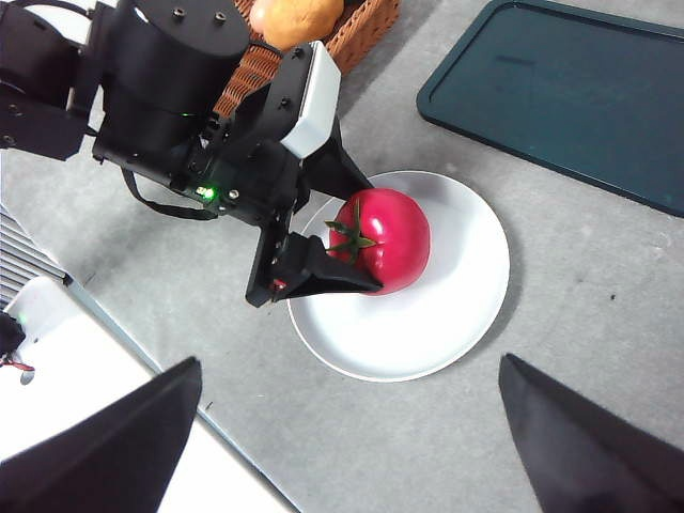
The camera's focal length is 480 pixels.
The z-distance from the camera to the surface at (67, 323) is 50.5 cm.
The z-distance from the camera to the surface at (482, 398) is 34.3 cm.
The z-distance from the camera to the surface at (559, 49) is 44.8 cm.
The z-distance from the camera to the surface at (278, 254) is 29.5 cm.
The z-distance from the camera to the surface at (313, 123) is 25.5 cm.
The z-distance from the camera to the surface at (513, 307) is 36.3 cm.
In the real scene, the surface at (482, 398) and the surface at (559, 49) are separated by 32.5 cm, point to point.
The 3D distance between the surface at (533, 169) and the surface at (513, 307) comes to 12.4 cm.
